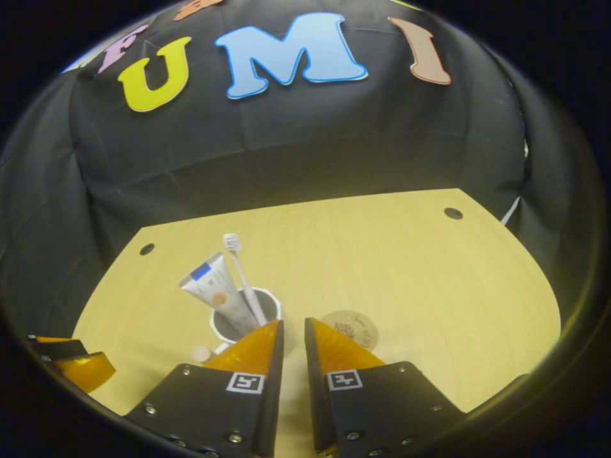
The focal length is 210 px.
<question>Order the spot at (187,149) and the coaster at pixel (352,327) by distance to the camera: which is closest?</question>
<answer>The coaster at pixel (352,327)</answer>
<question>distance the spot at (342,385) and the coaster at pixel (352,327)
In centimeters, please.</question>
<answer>Roughly 20.8cm</answer>
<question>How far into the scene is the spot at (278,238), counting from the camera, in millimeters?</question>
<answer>Roughly 482mm</answer>
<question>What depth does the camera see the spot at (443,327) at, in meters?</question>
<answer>Roughly 0.217m</answer>
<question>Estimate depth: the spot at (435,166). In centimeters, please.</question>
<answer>Roughly 53.5cm</answer>
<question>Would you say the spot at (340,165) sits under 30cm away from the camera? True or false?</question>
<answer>False</answer>
